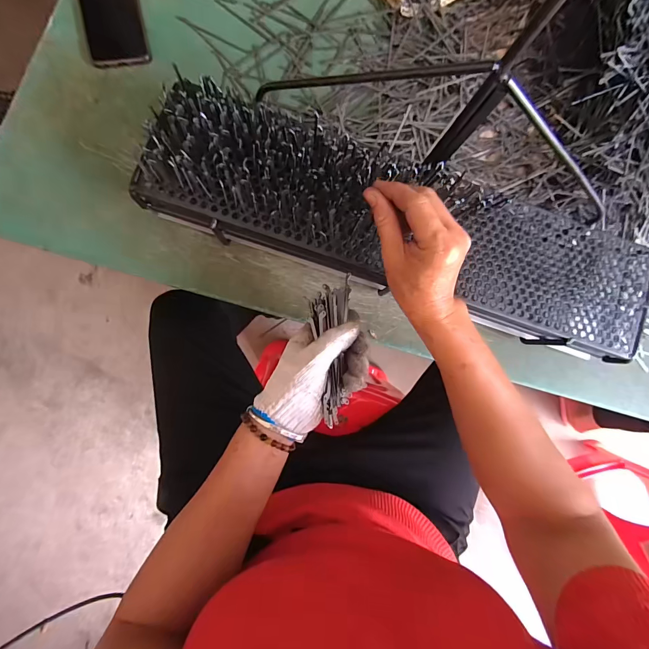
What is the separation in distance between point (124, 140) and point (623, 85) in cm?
69.5

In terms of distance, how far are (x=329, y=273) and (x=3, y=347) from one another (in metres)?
1.08

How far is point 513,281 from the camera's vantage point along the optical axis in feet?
1.28

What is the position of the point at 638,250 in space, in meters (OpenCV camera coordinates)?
(0.390, -0.092, 0.406)

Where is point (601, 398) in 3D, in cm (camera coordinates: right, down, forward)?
(40.2, 10.5, 48.5)

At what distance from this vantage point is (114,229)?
1.442ft

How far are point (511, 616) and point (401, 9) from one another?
73.6cm

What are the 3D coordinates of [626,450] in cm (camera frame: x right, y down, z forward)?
(98.9, 41.0, 109.9)

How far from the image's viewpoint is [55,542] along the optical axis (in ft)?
3.18

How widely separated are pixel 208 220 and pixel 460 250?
0.27 m

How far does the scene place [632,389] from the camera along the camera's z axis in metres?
0.49

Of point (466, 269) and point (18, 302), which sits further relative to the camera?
point (18, 302)

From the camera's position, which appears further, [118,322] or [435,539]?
[118,322]

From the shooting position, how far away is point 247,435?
31.6 centimetres

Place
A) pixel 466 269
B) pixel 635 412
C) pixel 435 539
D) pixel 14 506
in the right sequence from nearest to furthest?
pixel 466 269, pixel 435 539, pixel 635 412, pixel 14 506

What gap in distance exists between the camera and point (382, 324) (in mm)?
459

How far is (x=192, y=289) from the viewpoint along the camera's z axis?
437 millimetres

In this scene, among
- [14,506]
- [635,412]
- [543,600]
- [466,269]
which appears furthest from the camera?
[14,506]

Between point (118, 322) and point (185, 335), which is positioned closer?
point (185, 335)

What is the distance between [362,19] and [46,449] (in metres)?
1.26

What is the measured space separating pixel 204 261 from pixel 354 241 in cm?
20.1

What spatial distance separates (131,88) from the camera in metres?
0.45

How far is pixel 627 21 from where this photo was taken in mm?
415
